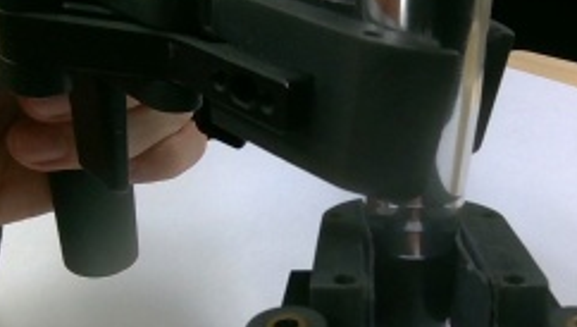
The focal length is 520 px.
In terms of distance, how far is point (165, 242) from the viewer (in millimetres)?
377

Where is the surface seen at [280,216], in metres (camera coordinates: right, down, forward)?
(-0.005, 0.038, 0.372)

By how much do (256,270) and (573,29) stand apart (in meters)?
1.156

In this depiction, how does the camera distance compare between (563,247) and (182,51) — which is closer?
(182,51)

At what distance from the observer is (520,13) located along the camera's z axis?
1.098 meters

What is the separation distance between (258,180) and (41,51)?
1.104ft

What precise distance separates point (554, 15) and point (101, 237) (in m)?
1.212

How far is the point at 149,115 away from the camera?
0.154 m

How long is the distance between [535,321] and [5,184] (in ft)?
0.571

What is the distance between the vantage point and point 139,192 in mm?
463

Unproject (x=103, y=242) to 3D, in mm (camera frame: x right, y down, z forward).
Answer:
(-62, 27, 185)

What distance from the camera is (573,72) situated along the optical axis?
20.62 inches

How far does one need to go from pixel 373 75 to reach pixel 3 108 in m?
0.146

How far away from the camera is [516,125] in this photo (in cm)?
40.7

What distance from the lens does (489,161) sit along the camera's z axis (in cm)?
36.8

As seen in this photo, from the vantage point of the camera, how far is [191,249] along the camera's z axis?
0.361 metres

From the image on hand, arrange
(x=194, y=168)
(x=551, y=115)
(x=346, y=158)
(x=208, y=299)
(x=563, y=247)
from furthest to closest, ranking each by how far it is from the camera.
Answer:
(x=194, y=168) > (x=551, y=115) > (x=208, y=299) > (x=563, y=247) > (x=346, y=158)

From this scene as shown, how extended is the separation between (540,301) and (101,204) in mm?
149

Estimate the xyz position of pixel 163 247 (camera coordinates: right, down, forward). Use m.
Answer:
(-0.086, 0.059, 0.374)

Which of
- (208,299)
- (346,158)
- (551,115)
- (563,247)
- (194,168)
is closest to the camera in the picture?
(346,158)

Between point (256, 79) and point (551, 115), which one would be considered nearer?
point (256, 79)

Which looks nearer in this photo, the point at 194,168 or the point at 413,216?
the point at 413,216

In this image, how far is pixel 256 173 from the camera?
441mm
